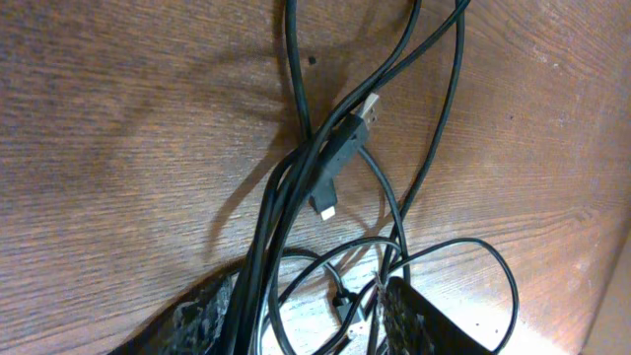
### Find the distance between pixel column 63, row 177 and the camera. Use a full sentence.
In this image, the depth of pixel column 63, row 177 is roughly 9.4 cm.

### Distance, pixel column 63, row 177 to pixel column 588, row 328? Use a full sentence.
A string stretched from pixel column 63, row 177 to pixel column 588, row 328 would measure 98.9 cm.

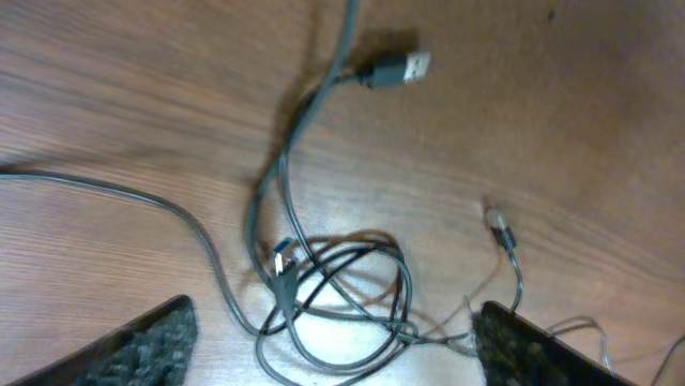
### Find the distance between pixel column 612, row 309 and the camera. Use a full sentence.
In this image, the depth of pixel column 612, row 309 is roughly 38.6 cm.

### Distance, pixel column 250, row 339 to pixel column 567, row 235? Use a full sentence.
A string stretched from pixel column 250, row 339 to pixel column 567, row 235 would measure 25.9 cm.

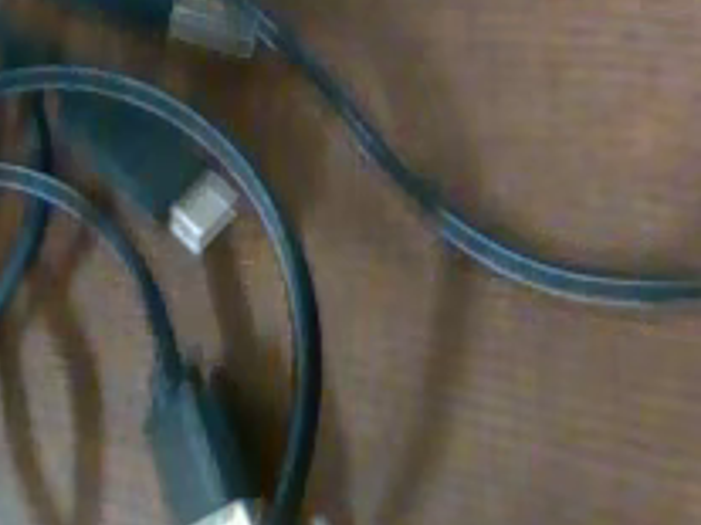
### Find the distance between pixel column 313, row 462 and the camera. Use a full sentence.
In this image, the depth of pixel column 313, row 462 is roughly 14.7 cm.

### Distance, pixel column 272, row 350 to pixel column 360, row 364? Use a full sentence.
A string stretched from pixel column 272, row 350 to pixel column 360, row 364 would measure 1.3 cm.

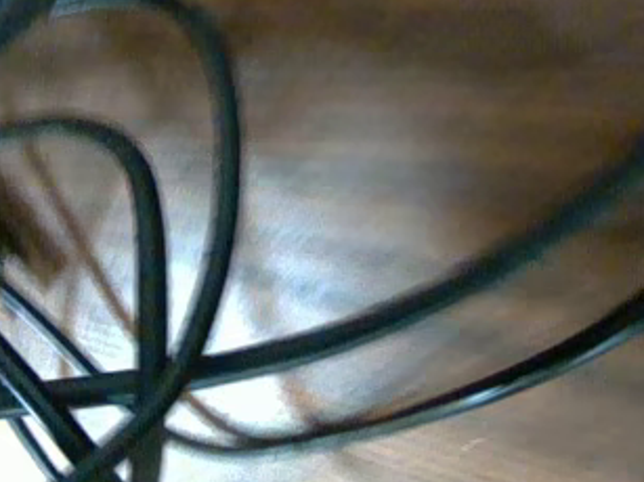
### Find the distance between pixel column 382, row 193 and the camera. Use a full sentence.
In this image, the depth of pixel column 382, row 193 is roughly 10.3 cm.

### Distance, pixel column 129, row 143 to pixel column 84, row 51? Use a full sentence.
A string stretched from pixel column 129, row 143 to pixel column 84, row 51 would measure 2.0 cm.

